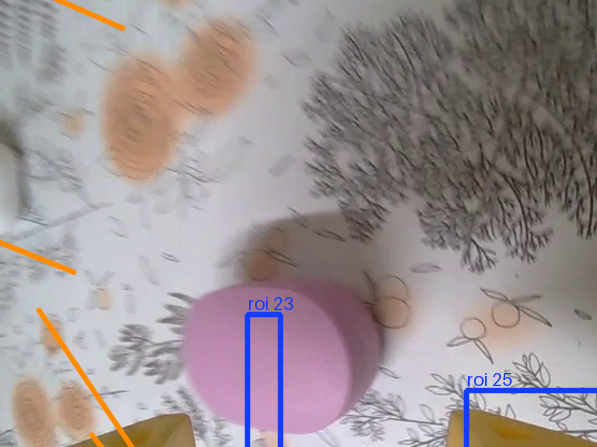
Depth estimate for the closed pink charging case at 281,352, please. 12.6 cm
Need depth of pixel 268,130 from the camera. 15.6 cm
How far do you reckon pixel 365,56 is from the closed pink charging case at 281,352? 8.3 cm
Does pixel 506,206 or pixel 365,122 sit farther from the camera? pixel 365,122
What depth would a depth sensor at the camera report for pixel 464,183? 12.2 cm
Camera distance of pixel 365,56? 13.5 cm
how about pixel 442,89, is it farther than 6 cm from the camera yes
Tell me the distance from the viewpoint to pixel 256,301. 13.0 cm
